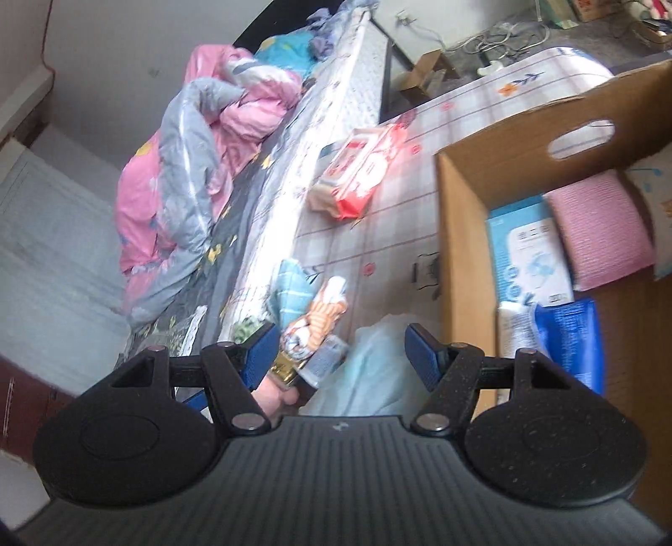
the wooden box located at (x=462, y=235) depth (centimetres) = 23.8
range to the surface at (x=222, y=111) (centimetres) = 99.1
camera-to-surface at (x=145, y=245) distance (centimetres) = 120.1
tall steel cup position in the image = not in frame
